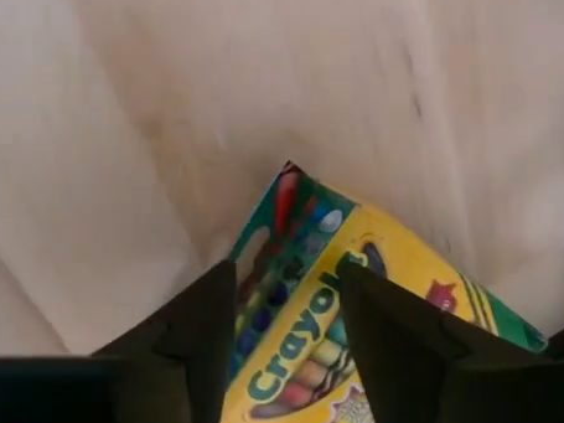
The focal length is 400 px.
The crayon box @ column 322, row 305 — depth? Answer in a sentence.
Judging by eye, the crayon box @ column 322, row 305 is 9.5 cm from the camera.

Could you estimate how far the spot at column 326, row 155 is from the camera? Answer in a sentence.
From the viewpoint of this photo, the spot at column 326, row 155 is 11.8 cm away.

How much larger is the depth of the spot at column 500, row 56 than that of the spot at column 101, row 163? Answer in a sentence.
Taking the spot at column 101, row 163 as the reference, the spot at column 500, row 56 is farther away by 3.0 cm.

